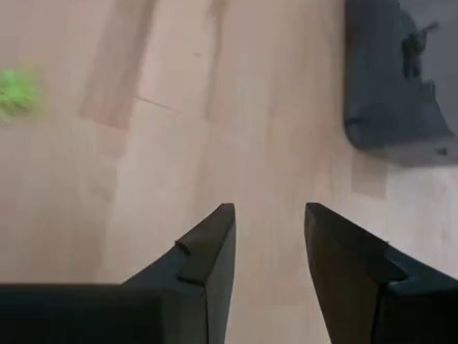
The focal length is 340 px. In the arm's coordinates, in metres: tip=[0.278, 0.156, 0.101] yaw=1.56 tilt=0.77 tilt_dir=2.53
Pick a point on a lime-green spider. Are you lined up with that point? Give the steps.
Lime-green spider: pixel (11, 100)
Where the gripper would land if lowered vertically: (170, 227)
Offset right in the image ≈ -0.085 m
Offset up in the image ≈ 0.057 m
Image right, in the arm's axes = (cos(yaw), sin(yaw)) = (cos(1.56), sin(1.56)) = (0.011, 1.000)
Image up, in the arm's axes = (-sin(yaw), cos(yaw)) = (-1.000, 0.011)
Move = offset right × image right + offset up × image up = -0.085 × (0.011, 1.000) + 0.057 × (-1.000, 0.011) = (-0.058, -0.084) m
New position = tip + move = (0.278, 0.156) + (-0.058, -0.084) = (0.220, 0.072) m
Length of the move = √((-0.058)² + (-0.084)²) = 0.102 m
Lined up (within 0.02 m)? 0.102 ≥ 0.02, so no
